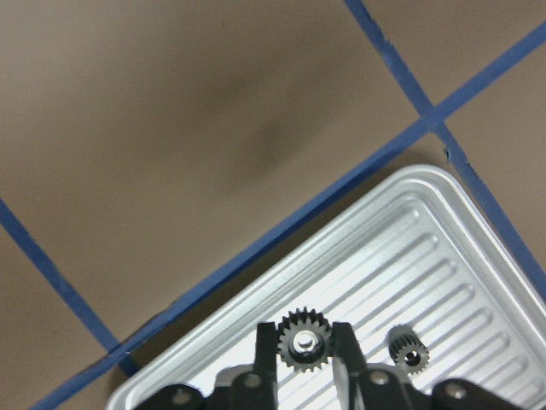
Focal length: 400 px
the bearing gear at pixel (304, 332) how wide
1.9 cm

